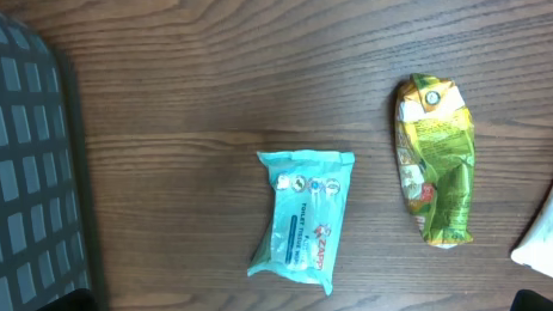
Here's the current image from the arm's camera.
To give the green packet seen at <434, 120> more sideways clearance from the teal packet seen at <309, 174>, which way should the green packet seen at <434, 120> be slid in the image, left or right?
right
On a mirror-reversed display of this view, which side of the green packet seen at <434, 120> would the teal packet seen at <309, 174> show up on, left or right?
right
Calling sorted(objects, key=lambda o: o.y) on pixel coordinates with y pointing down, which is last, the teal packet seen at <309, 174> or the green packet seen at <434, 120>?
the teal packet
